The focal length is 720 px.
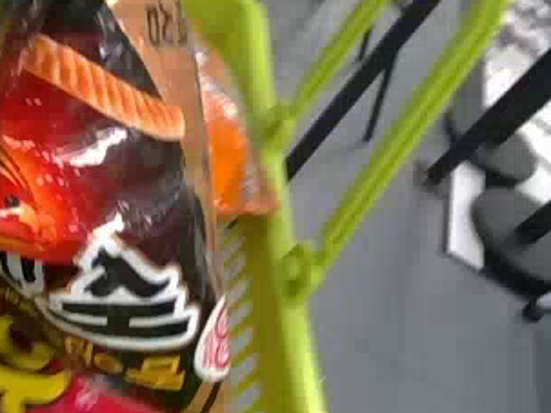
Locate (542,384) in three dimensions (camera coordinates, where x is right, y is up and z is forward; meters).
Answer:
(0.608, -0.412, 1.748)

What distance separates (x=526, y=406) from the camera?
1.682 m

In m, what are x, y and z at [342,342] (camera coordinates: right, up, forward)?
(0.135, -0.283, 1.521)

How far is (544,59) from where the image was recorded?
189.2 centimetres

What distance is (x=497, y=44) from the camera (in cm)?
277.6

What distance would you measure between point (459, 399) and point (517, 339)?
0.306 meters

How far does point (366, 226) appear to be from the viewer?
1.786m

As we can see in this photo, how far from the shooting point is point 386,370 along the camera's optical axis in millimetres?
1533

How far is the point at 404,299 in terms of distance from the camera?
1697 mm

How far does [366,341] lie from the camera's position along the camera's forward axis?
1.555m

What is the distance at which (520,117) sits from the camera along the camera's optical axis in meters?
2.004

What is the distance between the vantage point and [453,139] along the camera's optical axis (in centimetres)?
221.1

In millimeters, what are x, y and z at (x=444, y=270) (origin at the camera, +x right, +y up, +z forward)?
(408, -157, 1836)
